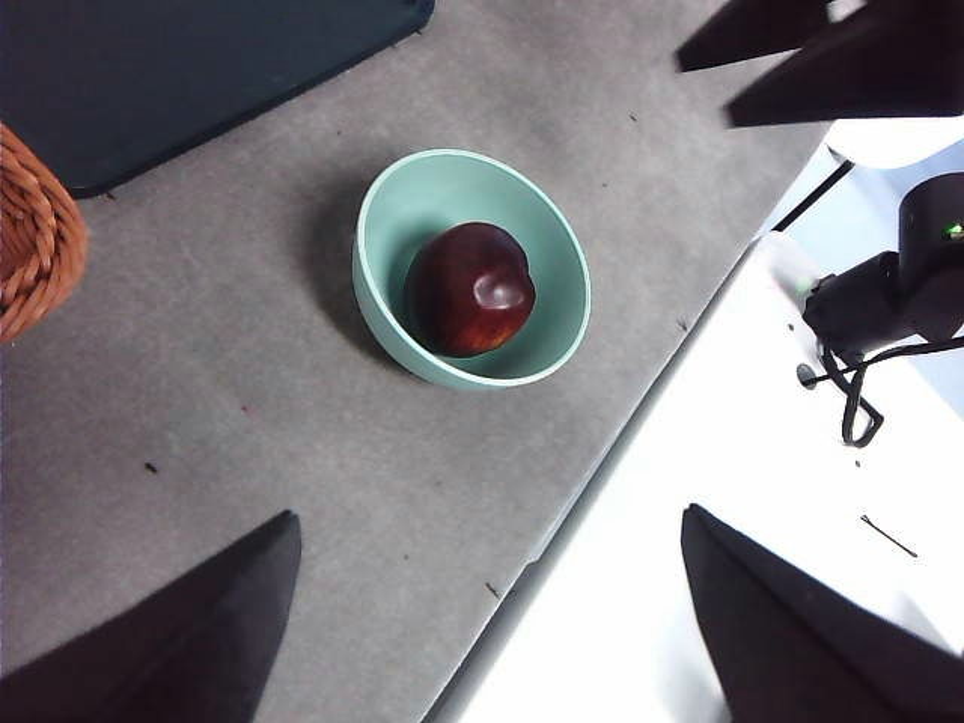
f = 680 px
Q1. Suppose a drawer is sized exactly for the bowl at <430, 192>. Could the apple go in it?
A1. Yes

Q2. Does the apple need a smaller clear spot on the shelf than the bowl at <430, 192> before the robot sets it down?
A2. Yes

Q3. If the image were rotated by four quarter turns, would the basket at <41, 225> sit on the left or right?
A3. Left

